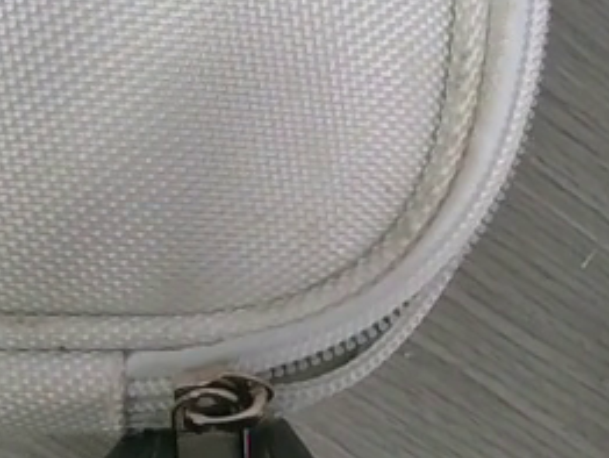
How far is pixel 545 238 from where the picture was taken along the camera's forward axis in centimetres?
23.1

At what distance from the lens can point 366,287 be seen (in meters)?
0.139

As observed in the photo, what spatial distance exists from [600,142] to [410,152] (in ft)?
0.364

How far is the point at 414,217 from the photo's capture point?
0.141 metres

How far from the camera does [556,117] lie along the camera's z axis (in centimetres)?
23.2

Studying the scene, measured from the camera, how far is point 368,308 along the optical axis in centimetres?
13.9

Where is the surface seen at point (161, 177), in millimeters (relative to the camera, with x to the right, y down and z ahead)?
(-20, -7, 129)

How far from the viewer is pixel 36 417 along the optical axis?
0.410 feet

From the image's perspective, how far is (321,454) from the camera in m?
0.216

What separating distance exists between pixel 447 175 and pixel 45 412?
69mm

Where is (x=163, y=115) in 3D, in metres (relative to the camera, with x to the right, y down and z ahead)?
(-0.020, -0.016, 0.128)

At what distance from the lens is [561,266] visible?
0.762ft

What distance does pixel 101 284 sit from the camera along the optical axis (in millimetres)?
129

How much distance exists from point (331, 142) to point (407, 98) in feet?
0.044

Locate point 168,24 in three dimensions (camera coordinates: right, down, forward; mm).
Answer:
(-19, -28, 127)

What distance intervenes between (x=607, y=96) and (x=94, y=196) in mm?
153

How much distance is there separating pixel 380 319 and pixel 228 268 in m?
0.025

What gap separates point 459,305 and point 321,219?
3.80 inches

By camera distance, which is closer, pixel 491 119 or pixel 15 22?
pixel 15 22
